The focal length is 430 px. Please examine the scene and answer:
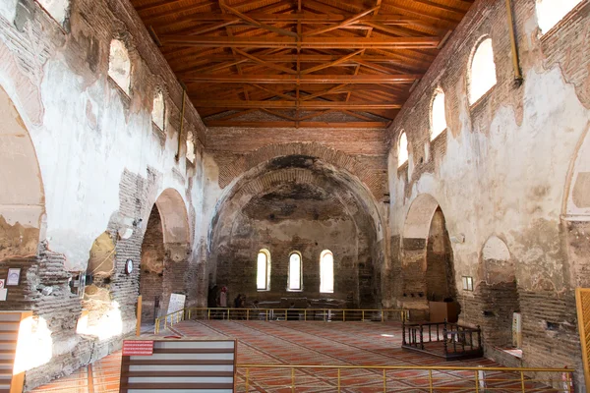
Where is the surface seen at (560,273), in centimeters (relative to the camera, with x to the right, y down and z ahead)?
(390, 113, 630)

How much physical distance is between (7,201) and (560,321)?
8428 millimetres

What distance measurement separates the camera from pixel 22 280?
6254mm

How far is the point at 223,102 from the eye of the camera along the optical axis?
14.5 m

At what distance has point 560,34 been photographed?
20.7 ft

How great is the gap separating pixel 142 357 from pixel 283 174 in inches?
573

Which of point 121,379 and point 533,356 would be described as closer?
point 121,379

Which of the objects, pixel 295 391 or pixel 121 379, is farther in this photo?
pixel 295 391

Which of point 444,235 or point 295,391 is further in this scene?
point 444,235

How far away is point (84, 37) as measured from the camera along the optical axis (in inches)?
291

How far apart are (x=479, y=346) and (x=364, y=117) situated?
9658 millimetres

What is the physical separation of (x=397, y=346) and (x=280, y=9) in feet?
27.8

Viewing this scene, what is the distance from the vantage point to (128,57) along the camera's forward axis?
31.2 feet

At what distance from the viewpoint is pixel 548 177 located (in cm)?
653

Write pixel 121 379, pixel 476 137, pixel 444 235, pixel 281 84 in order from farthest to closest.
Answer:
pixel 444 235
pixel 281 84
pixel 476 137
pixel 121 379

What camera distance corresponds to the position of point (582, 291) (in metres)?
5.65

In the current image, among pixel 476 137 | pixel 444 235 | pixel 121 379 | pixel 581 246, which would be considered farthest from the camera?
pixel 444 235

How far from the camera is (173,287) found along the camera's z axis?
1441 cm

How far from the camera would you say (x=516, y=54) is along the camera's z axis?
24.3ft

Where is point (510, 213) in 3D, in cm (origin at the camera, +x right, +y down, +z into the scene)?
(384, 31, 763)

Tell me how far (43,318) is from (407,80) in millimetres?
10761

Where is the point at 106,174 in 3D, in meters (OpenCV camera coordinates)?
(-3.67, -0.43, 8.35)

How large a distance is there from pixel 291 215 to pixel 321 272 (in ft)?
10.3
